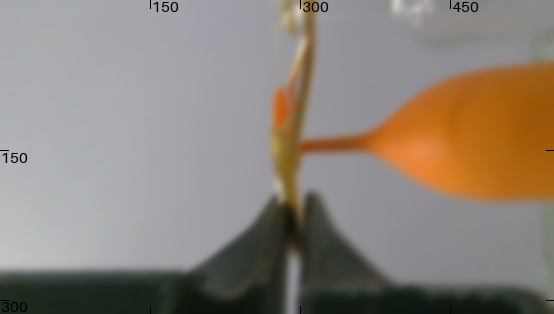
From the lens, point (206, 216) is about 0.653 meters away.
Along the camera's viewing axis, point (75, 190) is 0.676 meters out.
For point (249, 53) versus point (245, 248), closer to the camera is point (245, 248).
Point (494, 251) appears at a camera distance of 0.597 meters.
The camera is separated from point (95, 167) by 0.670 meters.
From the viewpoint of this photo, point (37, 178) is 0.680 meters away.
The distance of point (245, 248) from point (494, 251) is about 0.618 meters.
